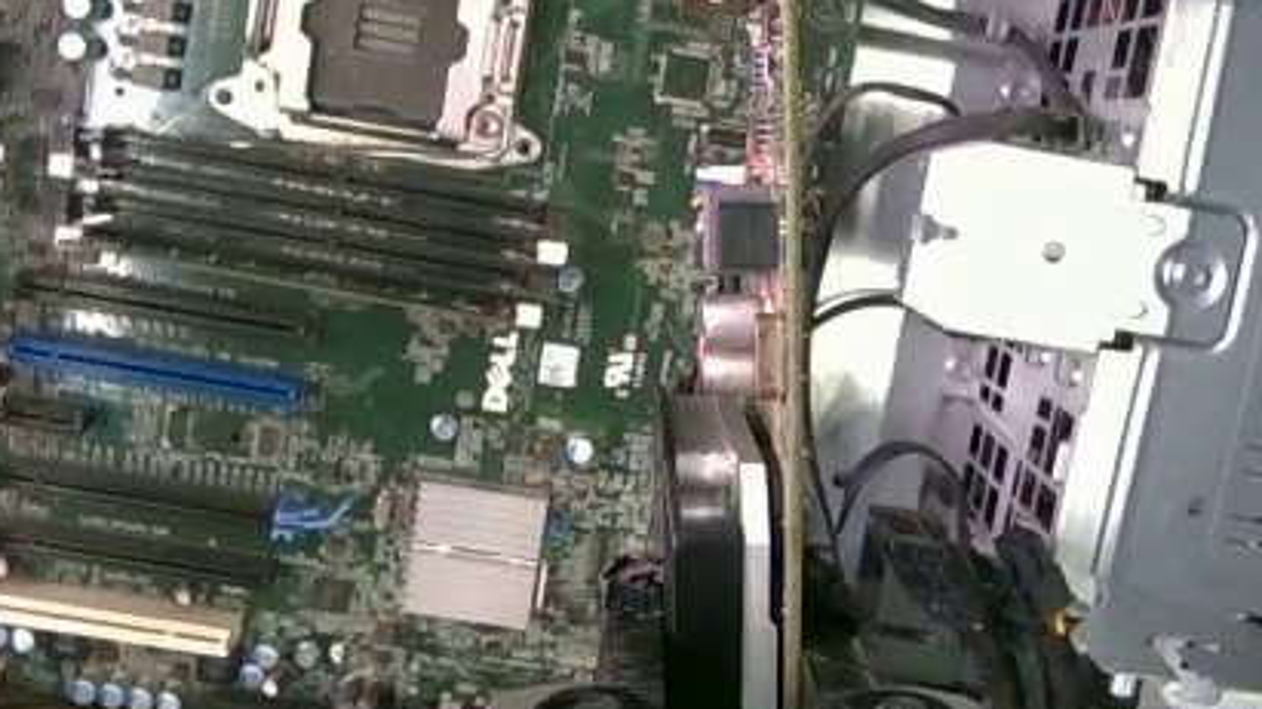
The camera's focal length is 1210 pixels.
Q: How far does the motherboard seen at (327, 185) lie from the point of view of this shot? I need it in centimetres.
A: 37 cm
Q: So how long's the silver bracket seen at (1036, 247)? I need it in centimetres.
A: 8 cm
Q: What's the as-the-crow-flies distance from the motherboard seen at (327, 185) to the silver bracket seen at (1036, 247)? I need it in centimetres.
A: 21 cm
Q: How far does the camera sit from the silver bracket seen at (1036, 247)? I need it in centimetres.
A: 30 cm
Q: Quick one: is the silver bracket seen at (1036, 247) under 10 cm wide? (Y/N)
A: Y
